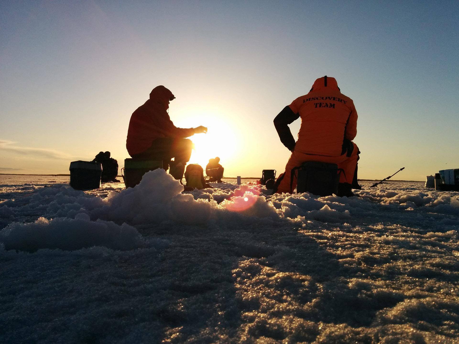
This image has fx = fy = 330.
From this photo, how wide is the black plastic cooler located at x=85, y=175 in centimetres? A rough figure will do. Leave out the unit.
36
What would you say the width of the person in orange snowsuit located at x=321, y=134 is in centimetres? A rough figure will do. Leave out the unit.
65
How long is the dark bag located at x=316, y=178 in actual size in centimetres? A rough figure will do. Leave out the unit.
39
